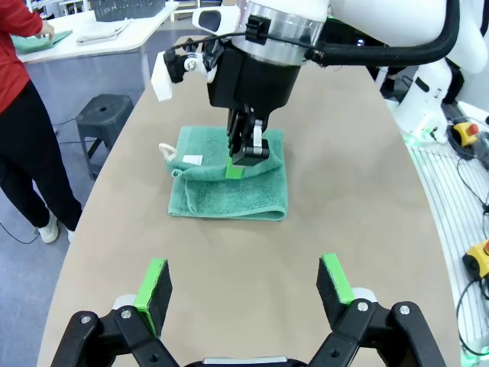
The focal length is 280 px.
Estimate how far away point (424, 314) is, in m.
0.315
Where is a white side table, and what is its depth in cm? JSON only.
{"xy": [146, 31], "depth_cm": 86.5}
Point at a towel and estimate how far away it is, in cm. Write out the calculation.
Pixel: (230, 187)
Opposite edges: (171, 170), (286, 175)
Apparent size = √((286 − 171)² + (175 − 170)²) = 115 px
Real size ≈ 18.5 cm
Depth = focal length × real size / apparent size = 280 × 18.5 / 115 = 45.0 cm
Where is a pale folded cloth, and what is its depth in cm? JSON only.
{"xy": [100, 31], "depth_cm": 85.8}
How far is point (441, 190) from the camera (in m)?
0.653
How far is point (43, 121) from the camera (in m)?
0.730
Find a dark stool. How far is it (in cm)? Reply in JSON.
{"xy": [103, 115], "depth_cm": 123.3}
